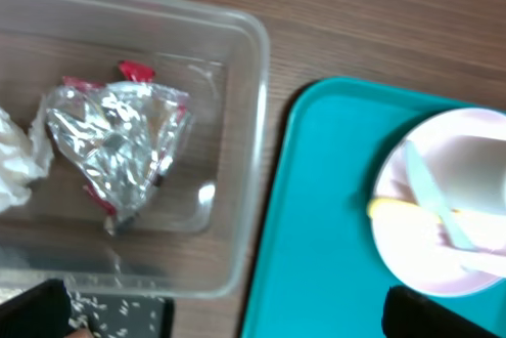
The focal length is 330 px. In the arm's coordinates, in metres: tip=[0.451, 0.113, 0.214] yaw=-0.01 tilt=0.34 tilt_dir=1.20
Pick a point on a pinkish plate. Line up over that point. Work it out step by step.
Pinkish plate: at (428, 270)
Spot straight below the gripper: (196, 182)
Error right in the picture ≈ 0.240 m
Error up in the picture ≈ -0.094 m
Picture right, in the arm's axes = (cos(yaw), sin(yaw)) = (cos(-0.01), sin(-0.01)) = (1.000, -0.010)
Picture up, in the arm's axes = (-sin(yaw), cos(yaw)) = (0.010, 1.000)
Move = error right × picture right + error up × picture up = 0.240 × (1.000, -0.010) + (-0.094) × (0.010, 1.000) = (0.239, -0.096) m
Target = tip + move = (0.451, 0.113) + (0.239, -0.096) = (0.690, 0.017) m
Length of the move = √(0.239² + (-0.096)²) = 0.258 m
Lined up before the move (within 0.02 m)? 0.258 ≥ 0.02, so no
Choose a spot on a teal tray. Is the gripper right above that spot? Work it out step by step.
Teal tray: at (324, 280)
Spot straight below the gripper: (196, 182)
Error right in the picture ≈ 0.130 m
Error up in the picture ≈ -0.102 m
Picture right, in the arm's axes = (cos(yaw), sin(yaw)) = (cos(-0.01), sin(-0.01)) = (1.000, -0.010)
Picture up, in the arm's axes = (-sin(yaw), cos(yaw)) = (0.010, 1.000)
Move = error right × picture right + error up × picture up = 0.130 × (1.000, -0.010) + (-0.102) × (0.010, 1.000) = (0.129, -0.103) m
Target = tip + move = (0.451, 0.113) + (0.129, -0.103) = (0.580, 0.010) m
Length of the move = √(0.129² + (-0.103)²) = 0.165 m
Lined up (within 0.02 m)? 0.165 ≥ 0.02, so no
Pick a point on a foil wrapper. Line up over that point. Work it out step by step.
Foil wrapper: at (118, 122)
Spot straight below the gripper: (196, 182)
Error right in the picture ≈ -0.058 m
Error up in the picture ≈ 0.052 m
Picture right, in the arm's axes = (cos(yaw), sin(yaw)) = (cos(-0.01), sin(-0.01)) = (1.000, -0.010)
Picture up, in the arm's axes = (-sin(yaw), cos(yaw)) = (0.010, 1.000)
Move = error right × picture right + error up × picture up = -0.058 × (1.000, -0.010) + 0.052 × (0.010, 1.000) = (-0.057, 0.053) m
Target = tip + move = (0.451, 0.113) + (-0.057, 0.053) = (0.394, 0.166) m
Length of the move = √((-0.057)² + 0.053²) = 0.078 m
Lined up before the move (within 0.02 m)? 0.078 ≥ 0.02, so no
